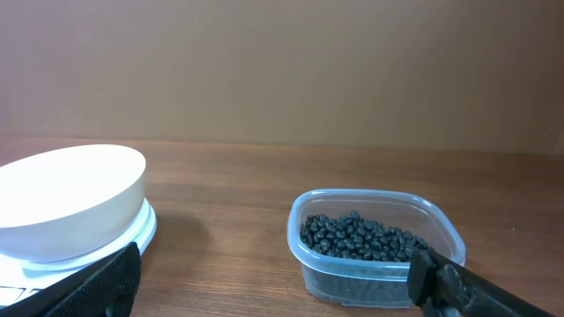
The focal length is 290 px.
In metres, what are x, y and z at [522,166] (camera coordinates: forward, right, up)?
(0.546, 0.470, -0.017)

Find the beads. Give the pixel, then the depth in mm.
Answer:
(361, 238), 287 mm

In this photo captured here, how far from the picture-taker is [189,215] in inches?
16.15

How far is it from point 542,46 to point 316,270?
0.587 m

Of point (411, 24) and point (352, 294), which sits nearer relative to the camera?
point (352, 294)

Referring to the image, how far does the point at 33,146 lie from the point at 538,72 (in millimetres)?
1036

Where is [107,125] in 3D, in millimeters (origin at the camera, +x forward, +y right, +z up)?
(649, -391, 75)

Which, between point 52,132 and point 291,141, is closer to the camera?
point 291,141

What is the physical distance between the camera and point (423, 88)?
21.82 inches

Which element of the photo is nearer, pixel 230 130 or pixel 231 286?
pixel 231 286

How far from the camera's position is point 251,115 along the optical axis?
0.610m

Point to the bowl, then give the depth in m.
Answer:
(71, 198), 0.359 m

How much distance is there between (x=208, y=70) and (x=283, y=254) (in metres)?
0.400

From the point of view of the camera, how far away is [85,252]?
282mm

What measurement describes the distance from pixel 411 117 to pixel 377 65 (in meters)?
0.132

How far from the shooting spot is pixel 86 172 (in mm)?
372

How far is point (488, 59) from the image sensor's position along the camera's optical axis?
521 millimetres

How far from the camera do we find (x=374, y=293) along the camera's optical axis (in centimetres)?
25.9

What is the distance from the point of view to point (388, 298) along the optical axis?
0.862 feet
